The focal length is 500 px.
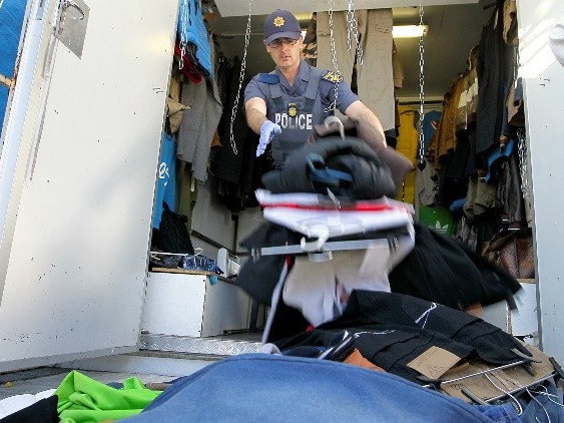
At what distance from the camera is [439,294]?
1.02 meters

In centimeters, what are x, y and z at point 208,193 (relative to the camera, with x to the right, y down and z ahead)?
(-64, -15, 437)

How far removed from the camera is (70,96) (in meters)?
1.75

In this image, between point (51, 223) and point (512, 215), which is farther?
point (512, 215)

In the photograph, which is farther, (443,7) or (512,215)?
(443,7)

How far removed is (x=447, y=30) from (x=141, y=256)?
9.88ft

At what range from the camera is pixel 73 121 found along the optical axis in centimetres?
178

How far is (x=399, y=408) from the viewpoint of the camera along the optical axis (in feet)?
1.49

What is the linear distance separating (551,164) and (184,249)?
84.8 inches

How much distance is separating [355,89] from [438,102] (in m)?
1.68

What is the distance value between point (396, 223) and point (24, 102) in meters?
1.21

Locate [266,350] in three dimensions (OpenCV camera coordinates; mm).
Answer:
(-26, 236, 854)

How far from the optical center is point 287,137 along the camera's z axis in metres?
1.79

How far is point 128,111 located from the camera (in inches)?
86.3

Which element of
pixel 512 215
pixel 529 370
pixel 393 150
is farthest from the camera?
pixel 512 215

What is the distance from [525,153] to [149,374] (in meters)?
2.39

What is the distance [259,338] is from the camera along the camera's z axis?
3.16 m

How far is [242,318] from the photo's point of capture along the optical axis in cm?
376

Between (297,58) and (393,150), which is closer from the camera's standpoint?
(393,150)

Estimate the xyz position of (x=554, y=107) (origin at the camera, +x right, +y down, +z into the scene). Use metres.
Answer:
(1.22, -0.46, 2.25)

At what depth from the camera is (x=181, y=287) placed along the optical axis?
8.42 ft

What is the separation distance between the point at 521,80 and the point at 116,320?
89.1 inches

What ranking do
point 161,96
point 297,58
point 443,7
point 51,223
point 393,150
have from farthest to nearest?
point 443,7 → point 161,96 → point 297,58 → point 51,223 → point 393,150
